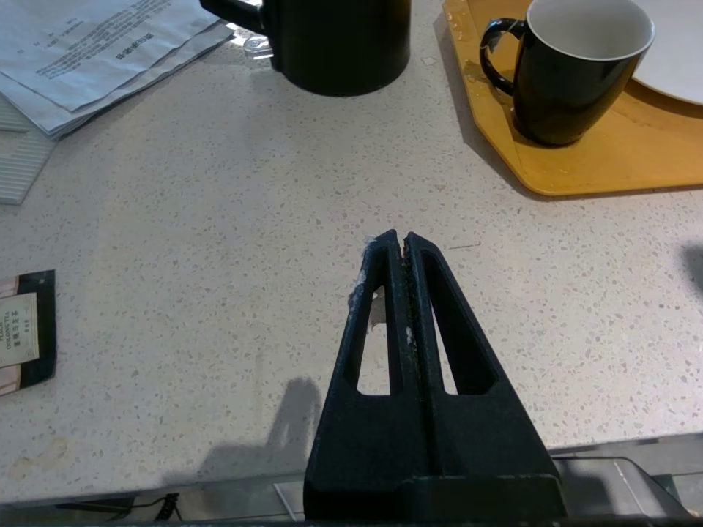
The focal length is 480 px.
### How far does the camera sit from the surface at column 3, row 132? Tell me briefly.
Its depth is about 17.4 inches.

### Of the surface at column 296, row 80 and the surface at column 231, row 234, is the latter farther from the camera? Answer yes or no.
no

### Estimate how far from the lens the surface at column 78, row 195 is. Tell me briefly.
Depth: 16.0 inches.

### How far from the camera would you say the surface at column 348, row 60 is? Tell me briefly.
I'd estimate 16.8 inches.

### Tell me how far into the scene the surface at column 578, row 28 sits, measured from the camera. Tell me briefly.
Somewhere near 15.4 inches.

